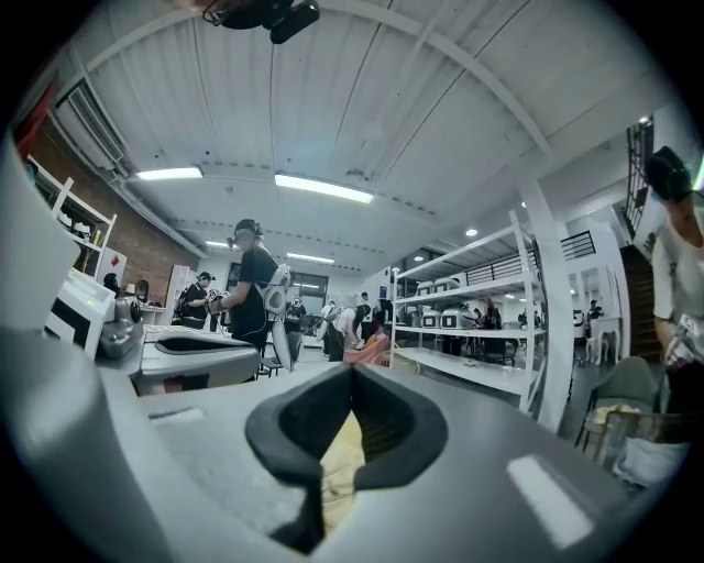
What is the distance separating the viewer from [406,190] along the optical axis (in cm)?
214.5

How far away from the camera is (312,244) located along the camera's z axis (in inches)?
161.63

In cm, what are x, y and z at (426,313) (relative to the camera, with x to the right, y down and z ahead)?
(101.1, 47.3, 220.3)

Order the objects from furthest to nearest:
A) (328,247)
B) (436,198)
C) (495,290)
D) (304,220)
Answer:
1. (328,247)
2. (304,220)
3. (436,198)
4. (495,290)

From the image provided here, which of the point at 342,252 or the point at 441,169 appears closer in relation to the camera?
the point at 441,169

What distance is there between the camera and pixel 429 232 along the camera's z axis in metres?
2.882

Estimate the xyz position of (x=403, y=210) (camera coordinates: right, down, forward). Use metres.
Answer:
(0.749, -1.085, 2.389)

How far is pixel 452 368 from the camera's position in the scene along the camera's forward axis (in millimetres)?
1453

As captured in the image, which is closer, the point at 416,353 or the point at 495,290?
the point at 495,290

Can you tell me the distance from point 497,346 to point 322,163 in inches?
122.98

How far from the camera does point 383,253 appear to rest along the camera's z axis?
14.327 ft

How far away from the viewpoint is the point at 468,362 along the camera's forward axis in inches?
63.01

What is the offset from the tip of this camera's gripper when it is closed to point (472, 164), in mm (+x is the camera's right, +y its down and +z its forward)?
(1431, -1461, 1391)

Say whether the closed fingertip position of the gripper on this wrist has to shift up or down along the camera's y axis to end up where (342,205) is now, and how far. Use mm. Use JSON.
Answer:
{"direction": "up", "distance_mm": 1300}

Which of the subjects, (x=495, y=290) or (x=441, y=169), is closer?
(x=495, y=290)

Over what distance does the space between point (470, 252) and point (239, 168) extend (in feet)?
10.028

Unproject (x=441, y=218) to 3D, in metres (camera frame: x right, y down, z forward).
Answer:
(1.497, -1.075, 2.557)

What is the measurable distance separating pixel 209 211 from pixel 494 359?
5.447m

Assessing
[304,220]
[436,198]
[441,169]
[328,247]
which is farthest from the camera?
[328,247]

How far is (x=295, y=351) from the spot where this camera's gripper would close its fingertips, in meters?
2.300

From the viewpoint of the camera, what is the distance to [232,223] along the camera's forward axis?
3122 millimetres

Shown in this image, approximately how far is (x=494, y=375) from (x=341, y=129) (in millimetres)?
2803

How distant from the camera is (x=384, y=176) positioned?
1.938 meters

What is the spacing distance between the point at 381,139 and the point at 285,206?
193.4 cm

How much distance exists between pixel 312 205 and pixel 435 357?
2.984 meters

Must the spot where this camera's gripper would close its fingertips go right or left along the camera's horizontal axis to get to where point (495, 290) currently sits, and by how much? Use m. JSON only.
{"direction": "right", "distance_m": 1.409}

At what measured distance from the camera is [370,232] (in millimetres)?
3369
